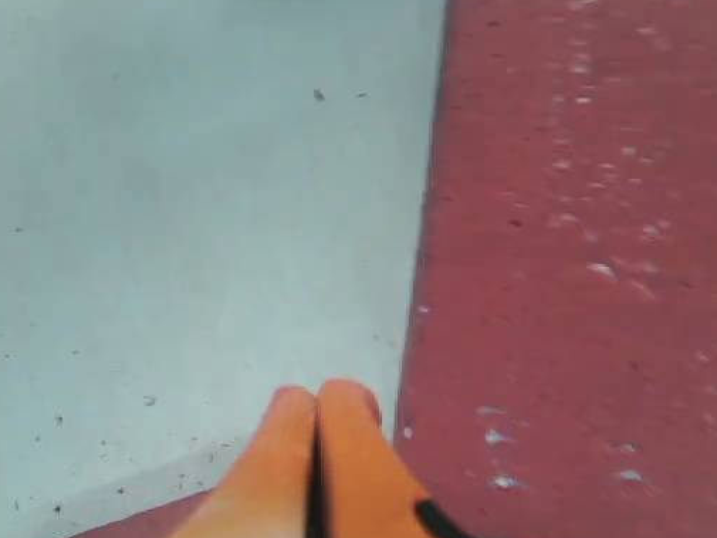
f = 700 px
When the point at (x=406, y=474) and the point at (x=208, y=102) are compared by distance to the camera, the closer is the point at (x=406, y=474).
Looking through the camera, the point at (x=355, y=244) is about 10.0 in away.
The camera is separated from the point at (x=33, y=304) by 10.1 in.
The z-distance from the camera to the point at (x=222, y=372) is 10.1 in.
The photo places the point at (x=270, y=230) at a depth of 10.0 in.
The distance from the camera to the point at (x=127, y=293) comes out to 10.1 in.
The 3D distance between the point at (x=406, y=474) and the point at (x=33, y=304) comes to 8.3 in.
